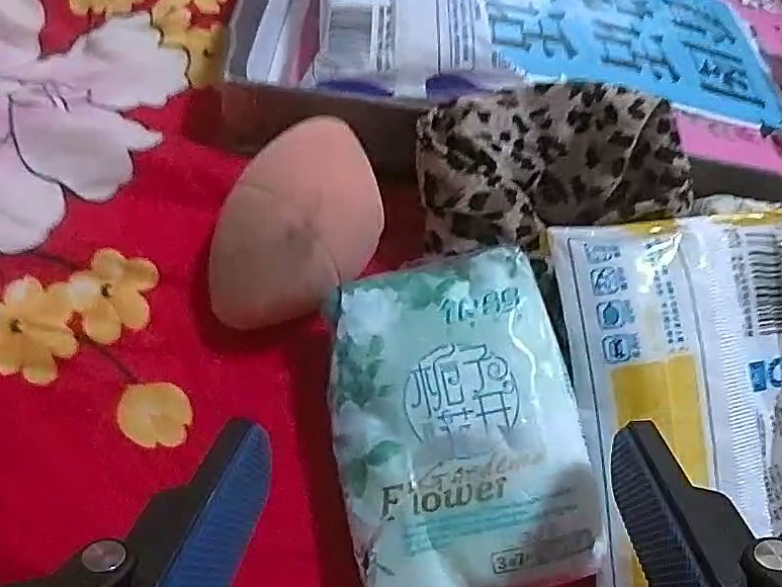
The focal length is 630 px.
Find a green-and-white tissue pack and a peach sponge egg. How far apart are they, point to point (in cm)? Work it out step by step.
Green-and-white tissue pack: at (462, 434), depth ≈ 12.6 cm
Peach sponge egg: at (284, 232), depth ≈ 13.9 cm
Difference in the image plane ≈ 5.8 cm
Depth difference = 13.9 − 12.6 = 1.3 cm
Straight-line distance = √(difference in the image plane² + depth difference²) = √(5.8² + 1.3²) = 5.9 cm
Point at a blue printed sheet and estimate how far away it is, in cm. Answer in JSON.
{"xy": [618, 28], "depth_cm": 26.4}
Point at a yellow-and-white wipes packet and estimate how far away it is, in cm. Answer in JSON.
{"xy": [671, 383], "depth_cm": 14.0}
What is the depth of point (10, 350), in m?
0.129
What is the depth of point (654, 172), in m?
0.159
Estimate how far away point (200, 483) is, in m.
0.091
